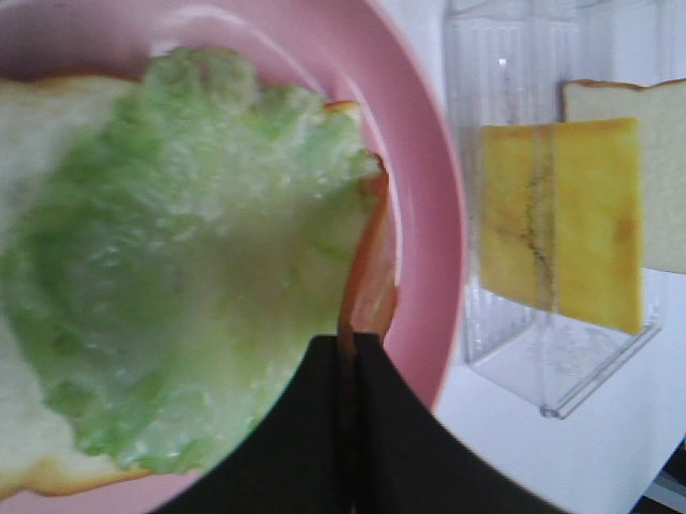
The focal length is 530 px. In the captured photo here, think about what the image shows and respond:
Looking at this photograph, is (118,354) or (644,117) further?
(644,117)

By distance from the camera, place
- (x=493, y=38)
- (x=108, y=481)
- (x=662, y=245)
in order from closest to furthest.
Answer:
1. (x=108, y=481)
2. (x=493, y=38)
3. (x=662, y=245)

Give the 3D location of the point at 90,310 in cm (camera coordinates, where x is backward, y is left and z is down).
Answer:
(-12.0, 5.6, 1.7)

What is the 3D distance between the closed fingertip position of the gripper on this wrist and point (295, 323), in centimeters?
4.0

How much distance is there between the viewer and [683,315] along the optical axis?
51.3 centimetres

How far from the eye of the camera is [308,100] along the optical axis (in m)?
0.16

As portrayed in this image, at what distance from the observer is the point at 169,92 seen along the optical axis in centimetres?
12.8

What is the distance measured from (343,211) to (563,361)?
17.6 centimetres

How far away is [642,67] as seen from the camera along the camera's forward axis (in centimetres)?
37.0

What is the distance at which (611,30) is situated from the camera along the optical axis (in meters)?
0.33

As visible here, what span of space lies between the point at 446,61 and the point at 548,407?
0.16m

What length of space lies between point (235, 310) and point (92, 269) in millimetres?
39

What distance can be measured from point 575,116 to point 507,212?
104 mm

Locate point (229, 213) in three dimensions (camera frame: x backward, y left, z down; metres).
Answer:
(-0.143, 0.030, -0.005)

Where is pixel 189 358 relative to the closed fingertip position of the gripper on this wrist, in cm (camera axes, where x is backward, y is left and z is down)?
(-1.6, 3.9, 0.1)

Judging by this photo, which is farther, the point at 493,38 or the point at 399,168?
the point at 493,38

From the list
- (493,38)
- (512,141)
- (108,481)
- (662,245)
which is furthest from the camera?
(662,245)

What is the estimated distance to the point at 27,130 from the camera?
0.11 meters

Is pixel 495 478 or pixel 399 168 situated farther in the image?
pixel 399 168

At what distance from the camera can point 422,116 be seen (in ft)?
0.62

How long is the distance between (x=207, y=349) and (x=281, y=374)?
0.03 metres

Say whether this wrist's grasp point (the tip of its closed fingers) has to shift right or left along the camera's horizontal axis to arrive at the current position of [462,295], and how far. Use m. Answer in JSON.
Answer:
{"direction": "right", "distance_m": 0.048}

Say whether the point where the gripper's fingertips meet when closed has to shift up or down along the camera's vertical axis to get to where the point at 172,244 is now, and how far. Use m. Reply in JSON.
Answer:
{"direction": "up", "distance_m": 0.029}

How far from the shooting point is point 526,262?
8.89 inches

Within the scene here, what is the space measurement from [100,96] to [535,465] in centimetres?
34.2

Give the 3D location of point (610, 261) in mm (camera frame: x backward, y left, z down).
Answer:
(-199, -100, 11)

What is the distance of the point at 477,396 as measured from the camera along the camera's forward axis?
0.29 metres
